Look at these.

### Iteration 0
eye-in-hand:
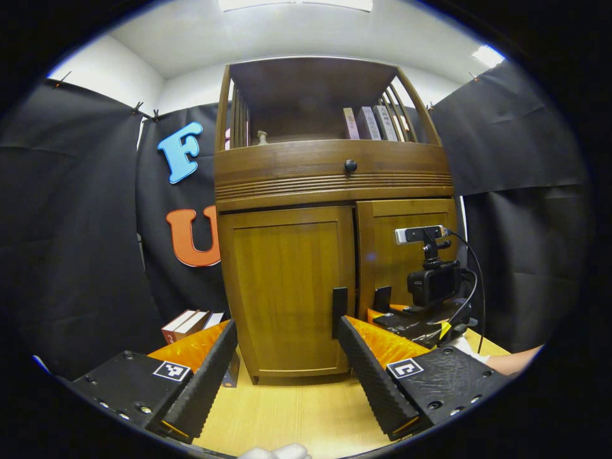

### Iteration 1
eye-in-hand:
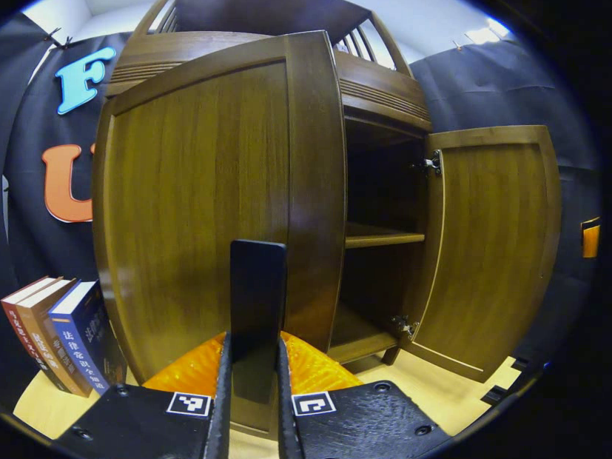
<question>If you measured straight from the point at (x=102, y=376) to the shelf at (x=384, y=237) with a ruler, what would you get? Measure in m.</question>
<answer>0.546m.</answer>
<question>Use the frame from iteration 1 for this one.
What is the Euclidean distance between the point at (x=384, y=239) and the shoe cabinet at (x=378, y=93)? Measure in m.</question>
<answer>0.271m.</answer>
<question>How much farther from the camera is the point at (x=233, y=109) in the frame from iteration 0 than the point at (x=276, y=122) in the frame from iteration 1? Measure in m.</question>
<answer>0.345m.</answer>
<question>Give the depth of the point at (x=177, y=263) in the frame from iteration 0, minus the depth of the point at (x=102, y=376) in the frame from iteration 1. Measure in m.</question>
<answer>0.574m.</answer>
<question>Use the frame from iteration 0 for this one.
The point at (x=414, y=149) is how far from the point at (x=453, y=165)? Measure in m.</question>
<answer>0.840m.</answer>
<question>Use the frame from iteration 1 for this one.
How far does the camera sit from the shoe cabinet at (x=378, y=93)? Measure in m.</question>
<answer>0.322m.</answer>
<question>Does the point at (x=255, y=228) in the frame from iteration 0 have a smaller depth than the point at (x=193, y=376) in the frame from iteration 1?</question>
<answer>No.</answer>
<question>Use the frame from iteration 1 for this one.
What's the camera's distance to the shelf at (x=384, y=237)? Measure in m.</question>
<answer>0.366m.</answer>
